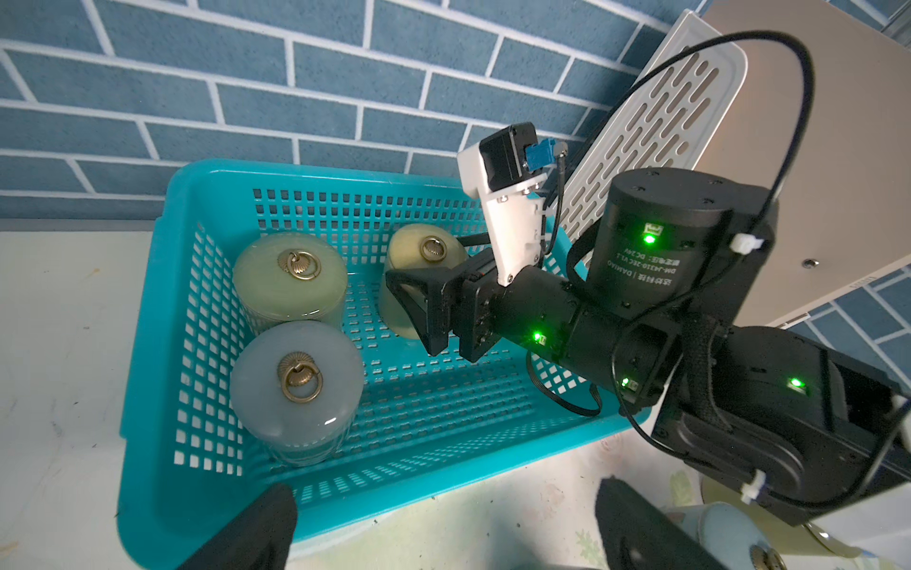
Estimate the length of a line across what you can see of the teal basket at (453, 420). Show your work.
True size ≈ 26.2 cm
Edge pixels: (271, 163), (384, 511)
Size in pixels = √((384 - 271)² + (511 - 163)²) = 366 px
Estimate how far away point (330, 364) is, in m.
0.21
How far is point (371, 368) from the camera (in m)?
0.32
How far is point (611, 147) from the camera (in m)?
0.36
